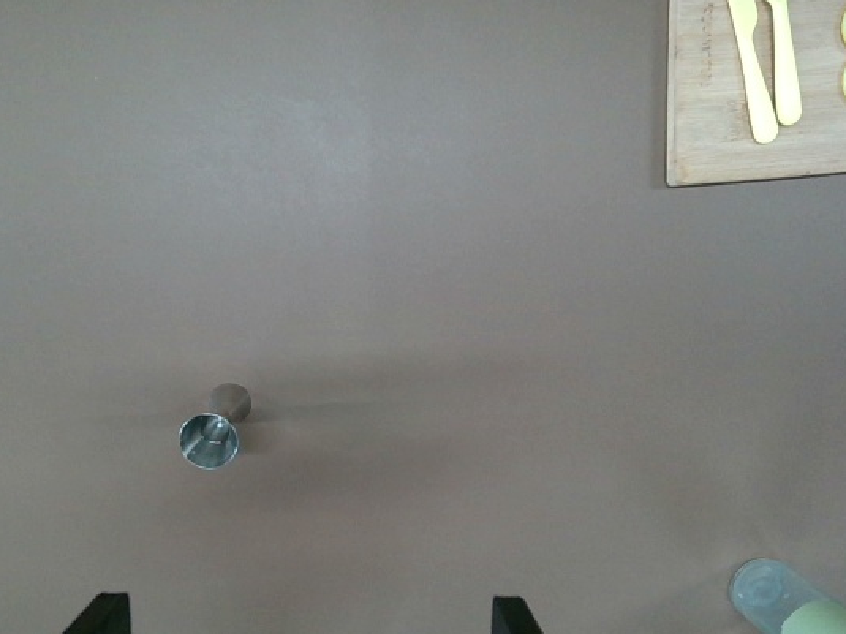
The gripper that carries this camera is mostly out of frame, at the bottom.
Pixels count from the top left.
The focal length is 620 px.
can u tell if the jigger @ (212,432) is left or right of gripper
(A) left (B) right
(A) left
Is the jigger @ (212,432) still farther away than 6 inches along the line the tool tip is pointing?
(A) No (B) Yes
(B) Yes
